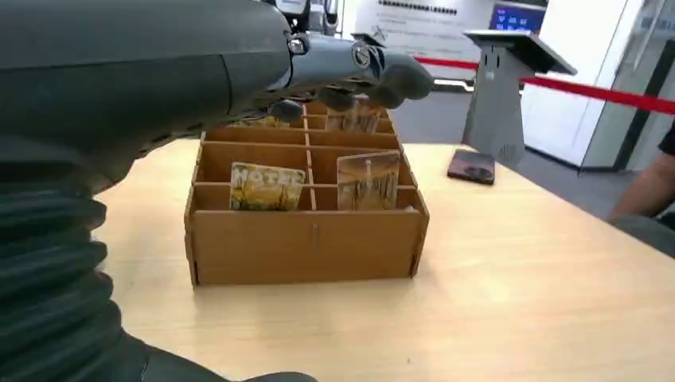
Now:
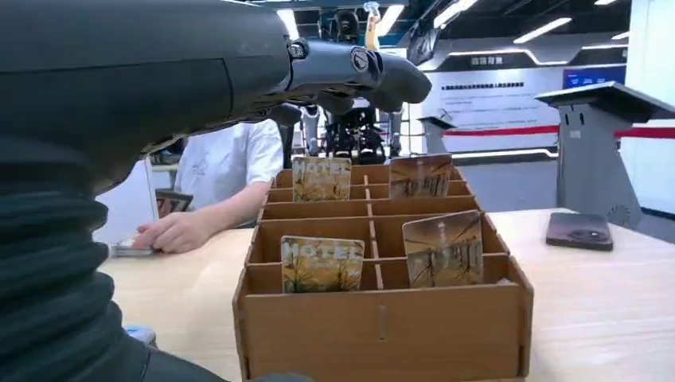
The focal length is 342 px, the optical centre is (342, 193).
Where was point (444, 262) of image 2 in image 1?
[367, 191]
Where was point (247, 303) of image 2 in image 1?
[197, 218]
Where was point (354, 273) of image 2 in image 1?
[294, 196]
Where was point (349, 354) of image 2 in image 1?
[284, 260]
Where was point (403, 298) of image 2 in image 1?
[332, 219]
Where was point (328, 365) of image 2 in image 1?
[266, 268]
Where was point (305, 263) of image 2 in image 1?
[252, 186]
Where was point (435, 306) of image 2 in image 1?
[356, 225]
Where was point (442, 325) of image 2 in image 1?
[360, 240]
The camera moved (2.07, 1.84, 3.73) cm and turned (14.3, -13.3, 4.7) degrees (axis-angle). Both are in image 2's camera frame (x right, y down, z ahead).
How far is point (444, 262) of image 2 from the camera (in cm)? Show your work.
In image 1: (367, 191)
Lens distortion: small
Without the rotation = (367, 191) rotated by (-14.3, 13.3, -4.7) degrees = (456, 275)
Parallax in y = 275 - 262 = 13 px
Pixels from centre = 275 - 193 = 82 px
Depth = (focal length * move down - pixels from centre * move ahead) / parallax = (342 * 1.84 - 82 * 3.73) / 13 = (629.28 - 305.86) / 13 = 323.42 / 13 = 24.9 cm
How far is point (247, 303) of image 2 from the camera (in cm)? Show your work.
In image 1: (197, 218)
Lens distortion: small
Without the rotation = (197, 218) rotated by (-14.3, 13.3, -4.7) degrees = (285, 311)
Parallax in x = 285 - 247 = 38 px
Pixels from centre = 285 - 342 = -57 px
Depth = (focal length * move right - pixels from centre * move ahead) / parallax = (342 * 2.07 - (-57) * 3.73) / 38 = (707.94 - (-212.61)) / 38 = 920.55 / 38 = 24.2 cm
